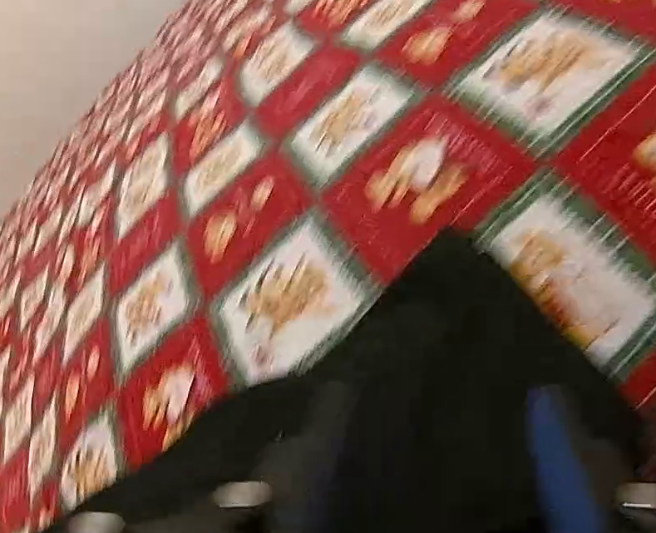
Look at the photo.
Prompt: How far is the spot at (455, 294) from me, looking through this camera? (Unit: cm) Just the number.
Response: 20.3

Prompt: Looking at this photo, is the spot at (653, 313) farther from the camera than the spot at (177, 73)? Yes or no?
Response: no

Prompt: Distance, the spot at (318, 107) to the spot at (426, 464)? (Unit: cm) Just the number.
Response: 27.2

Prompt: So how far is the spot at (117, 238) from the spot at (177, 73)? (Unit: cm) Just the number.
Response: 36.1

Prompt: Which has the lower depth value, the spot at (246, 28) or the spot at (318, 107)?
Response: spot at (318, 107)

